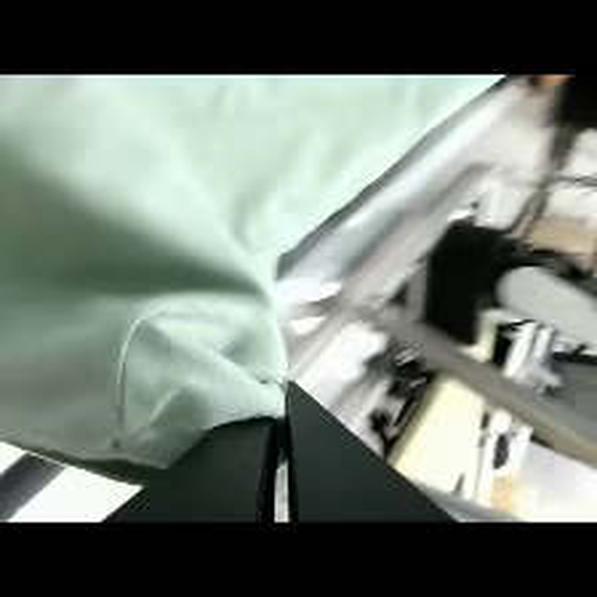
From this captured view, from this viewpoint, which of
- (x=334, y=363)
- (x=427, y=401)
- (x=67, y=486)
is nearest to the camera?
(x=67, y=486)

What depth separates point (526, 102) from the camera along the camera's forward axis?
2.943ft

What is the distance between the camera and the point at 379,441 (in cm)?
77.1

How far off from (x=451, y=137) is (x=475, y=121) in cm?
7.3

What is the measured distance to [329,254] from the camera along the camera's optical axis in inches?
21.58

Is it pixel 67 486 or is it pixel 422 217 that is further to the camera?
pixel 422 217

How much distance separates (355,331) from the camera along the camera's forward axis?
0.621 metres

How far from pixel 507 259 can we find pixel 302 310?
288mm

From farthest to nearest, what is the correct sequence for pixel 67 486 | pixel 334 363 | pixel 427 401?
pixel 427 401 → pixel 334 363 → pixel 67 486

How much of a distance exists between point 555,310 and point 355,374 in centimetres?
21.7

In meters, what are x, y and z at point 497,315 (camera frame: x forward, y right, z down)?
(0.748, 0.255, 0.008)

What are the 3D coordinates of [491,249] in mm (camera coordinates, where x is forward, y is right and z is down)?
(712, 237, -66)

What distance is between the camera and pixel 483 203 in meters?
0.858

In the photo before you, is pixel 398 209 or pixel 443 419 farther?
pixel 443 419

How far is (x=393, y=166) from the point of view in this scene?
0.619m

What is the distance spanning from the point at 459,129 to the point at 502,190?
0.259 m

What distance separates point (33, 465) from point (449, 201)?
0.584 meters

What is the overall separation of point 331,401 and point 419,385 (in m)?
0.219

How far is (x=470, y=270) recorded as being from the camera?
0.720 m

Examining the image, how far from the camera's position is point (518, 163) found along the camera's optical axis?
38.09 inches

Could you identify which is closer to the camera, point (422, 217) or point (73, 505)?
point (73, 505)

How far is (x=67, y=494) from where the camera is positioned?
0.363 m

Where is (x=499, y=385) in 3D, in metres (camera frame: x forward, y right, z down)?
(0.534, 0.184, 0.064)
